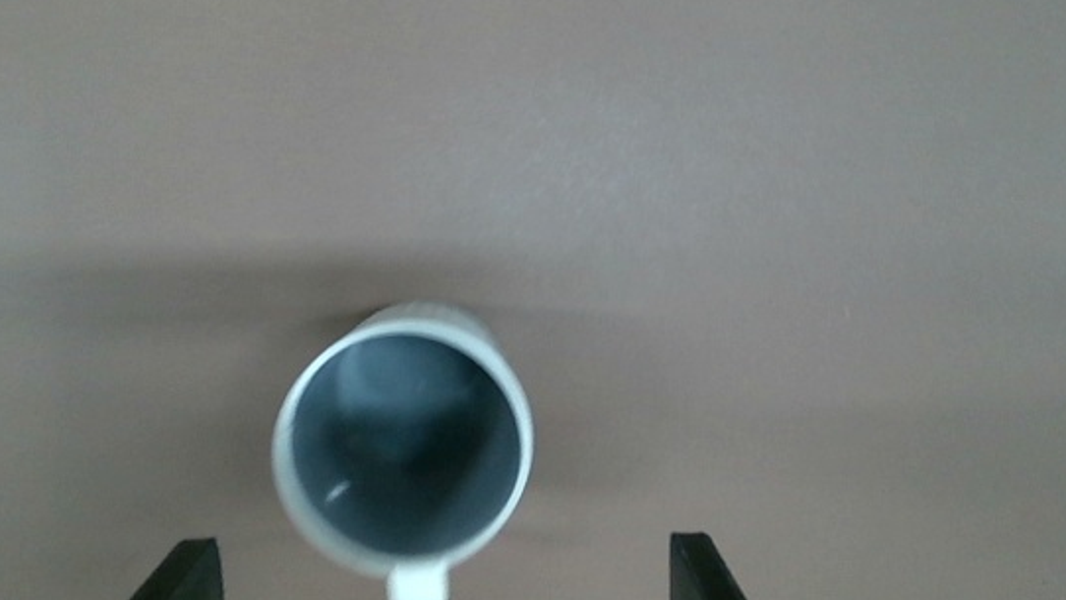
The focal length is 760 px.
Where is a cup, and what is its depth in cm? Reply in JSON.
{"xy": [402, 437], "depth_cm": 34.1}
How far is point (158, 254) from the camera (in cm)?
33.3
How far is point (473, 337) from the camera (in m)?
0.274
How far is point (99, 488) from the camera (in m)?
0.339
